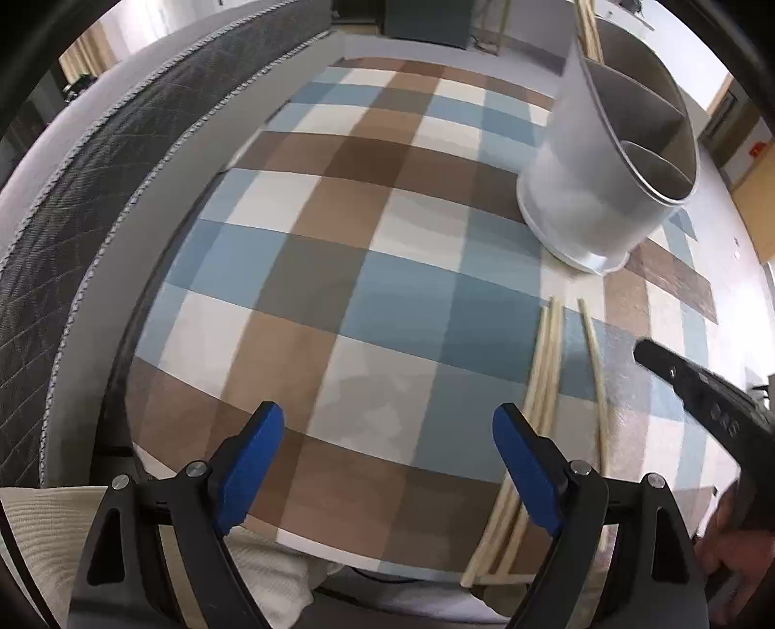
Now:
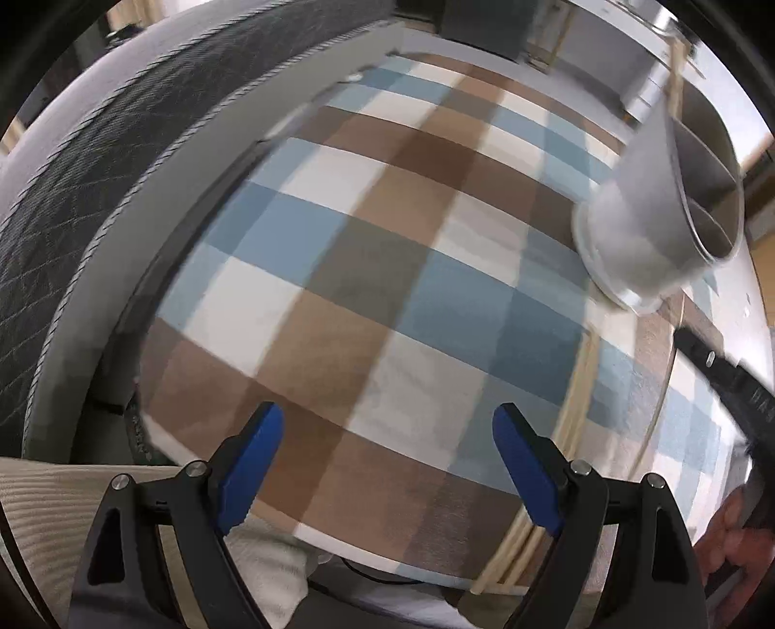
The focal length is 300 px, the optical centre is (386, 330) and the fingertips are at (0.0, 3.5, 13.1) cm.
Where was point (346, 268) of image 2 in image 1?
[291, 284]
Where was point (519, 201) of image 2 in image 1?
[459, 185]
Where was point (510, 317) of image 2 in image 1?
[457, 302]
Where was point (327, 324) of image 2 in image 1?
[279, 340]
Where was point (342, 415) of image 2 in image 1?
[303, 422]
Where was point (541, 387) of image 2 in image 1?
[503, 368]
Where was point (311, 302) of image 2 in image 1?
[263, 321]
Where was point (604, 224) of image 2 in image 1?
[543, 187]
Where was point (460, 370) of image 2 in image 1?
[410, 363]
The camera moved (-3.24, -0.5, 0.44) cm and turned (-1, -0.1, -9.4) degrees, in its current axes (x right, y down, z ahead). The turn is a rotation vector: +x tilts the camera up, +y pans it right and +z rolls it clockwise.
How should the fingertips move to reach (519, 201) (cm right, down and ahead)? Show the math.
In image 1: (459, 185)
Lens distortion: too large to triangulate
Depth by eye ≈ 21.9 cm
Right of the camera ≈ 11.3 cm
Down from the camera ≈ -11.0 cm
Offset = (right, down, depth) - fingertips = (11.3, -11.0, 21.9) - (0.0, 3.5, 13.1) = (11.3, -14.5, 8.8) cm
Between the fingers? no
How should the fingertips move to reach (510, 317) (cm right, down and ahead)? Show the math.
In image 1: (457, 302)
Lens distortion: too large to triangulate
Depth by eye ≈ 18.6 cm
Right of the camera ≈ 8.2 cm
Down from the camera ≈ -0.9 cm
Offset = (right, down, depth) - fingertips = (8.2, -0.9, 18.6) - (0.0, 3.5, 13.1) = (8.2, -4.4, 5.5) cm
Between the fingers? no
